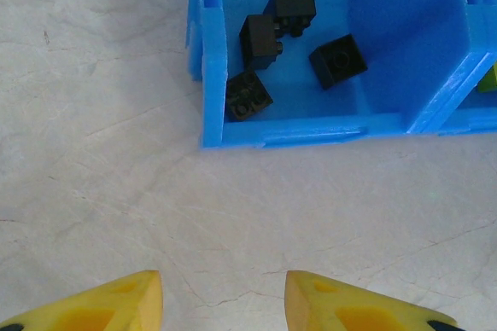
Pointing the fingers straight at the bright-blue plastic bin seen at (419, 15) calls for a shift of 12.1 cm right and 6.4 cm up.
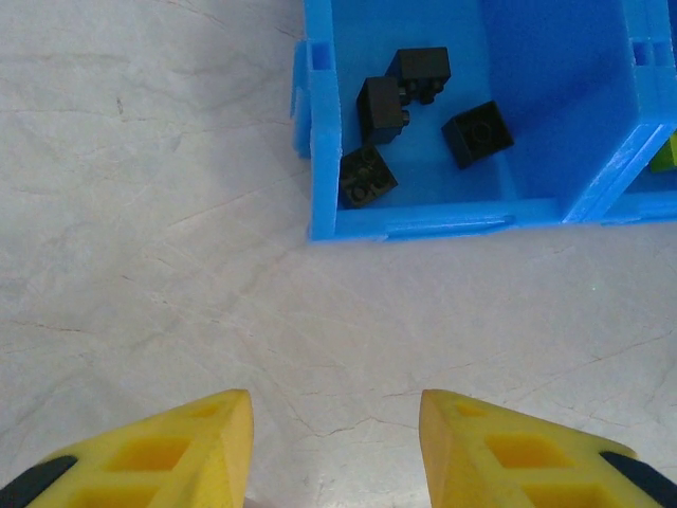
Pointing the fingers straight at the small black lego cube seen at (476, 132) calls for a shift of 9.2 cm right and 2.6 cm up.
